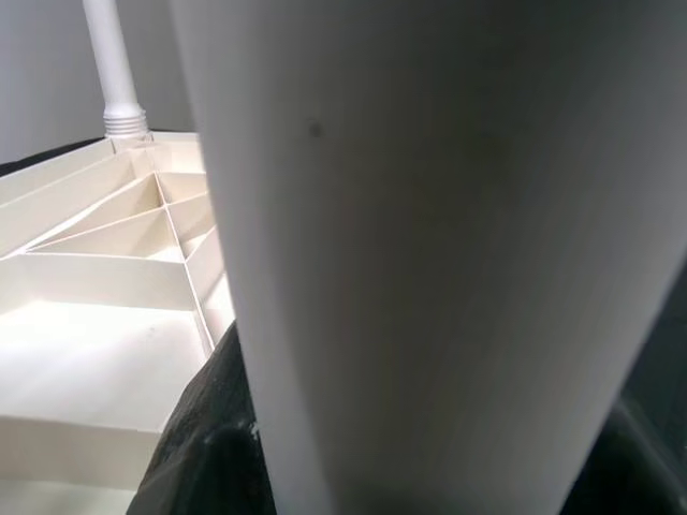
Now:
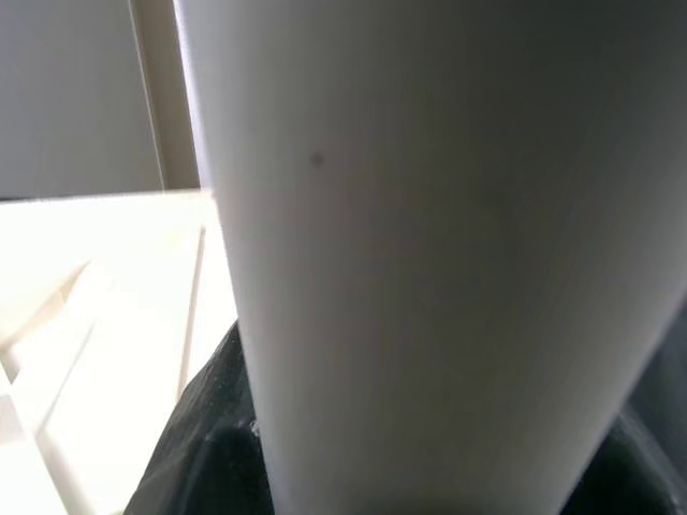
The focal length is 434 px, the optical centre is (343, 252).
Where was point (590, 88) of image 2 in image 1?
out of view
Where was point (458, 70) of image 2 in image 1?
out of view
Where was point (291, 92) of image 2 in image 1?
out of view
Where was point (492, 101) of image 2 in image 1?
out of view
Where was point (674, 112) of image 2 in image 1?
out of view
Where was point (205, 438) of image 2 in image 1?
on the gripper
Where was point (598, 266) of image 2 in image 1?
out of view
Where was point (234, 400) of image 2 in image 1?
on the gripper
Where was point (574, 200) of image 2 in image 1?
out of view
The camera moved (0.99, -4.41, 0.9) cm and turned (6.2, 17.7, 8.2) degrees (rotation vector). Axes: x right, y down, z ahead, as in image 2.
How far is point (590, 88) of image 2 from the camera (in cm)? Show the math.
Same point in image 1: out of view, so can't triangulate
Depth by eye ≈ 4.0 cm
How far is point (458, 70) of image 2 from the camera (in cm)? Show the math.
Same point in image 1: out of view, so can't triangulate
Depth by eye ≈ 3.9 cm
